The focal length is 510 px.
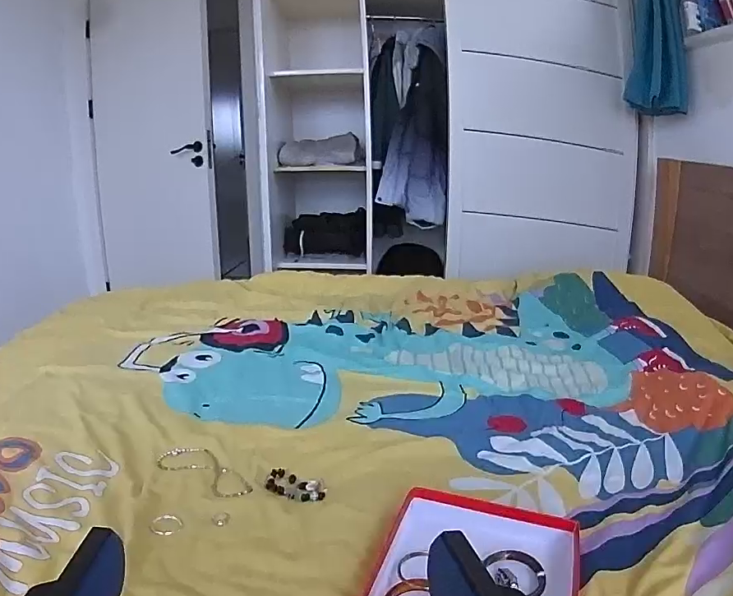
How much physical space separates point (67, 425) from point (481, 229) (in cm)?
151.3

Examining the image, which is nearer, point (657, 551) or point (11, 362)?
point (657, 551)

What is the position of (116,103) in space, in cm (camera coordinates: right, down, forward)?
(-116.9, -103.2, 218.3)

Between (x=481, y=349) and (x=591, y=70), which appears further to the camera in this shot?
(x=591, y=70)

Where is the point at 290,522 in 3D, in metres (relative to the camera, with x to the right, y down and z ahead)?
(-0.084, 0.257, 0.539)

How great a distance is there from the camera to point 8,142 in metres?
1.817

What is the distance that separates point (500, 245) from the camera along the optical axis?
1.834 metres

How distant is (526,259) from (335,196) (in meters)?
0.827

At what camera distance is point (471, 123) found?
1718 millimetres

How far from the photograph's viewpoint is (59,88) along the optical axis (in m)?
2.155

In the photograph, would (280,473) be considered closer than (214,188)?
Yes

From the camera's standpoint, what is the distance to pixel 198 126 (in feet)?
6.578

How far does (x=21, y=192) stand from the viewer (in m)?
1.942

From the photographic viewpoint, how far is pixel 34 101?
1.977 metres

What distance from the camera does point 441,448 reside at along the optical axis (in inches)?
27.06

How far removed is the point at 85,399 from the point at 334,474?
0.475 metres

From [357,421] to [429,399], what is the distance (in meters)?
0.139
